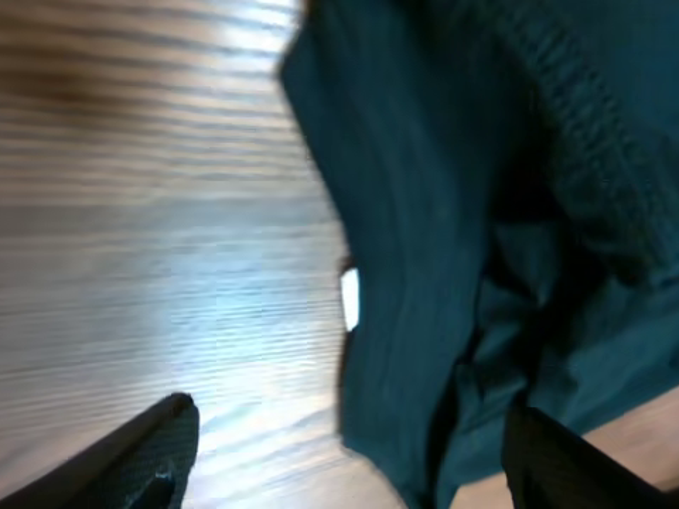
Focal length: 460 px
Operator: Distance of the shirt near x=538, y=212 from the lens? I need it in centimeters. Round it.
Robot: 19
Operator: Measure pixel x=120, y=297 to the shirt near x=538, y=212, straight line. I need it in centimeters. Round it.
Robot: 16
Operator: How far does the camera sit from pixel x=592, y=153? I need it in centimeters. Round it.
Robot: 17
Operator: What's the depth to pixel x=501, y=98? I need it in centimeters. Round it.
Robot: 16
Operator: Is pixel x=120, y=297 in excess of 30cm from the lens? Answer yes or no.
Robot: No
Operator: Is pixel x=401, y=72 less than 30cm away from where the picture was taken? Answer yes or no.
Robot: Yes
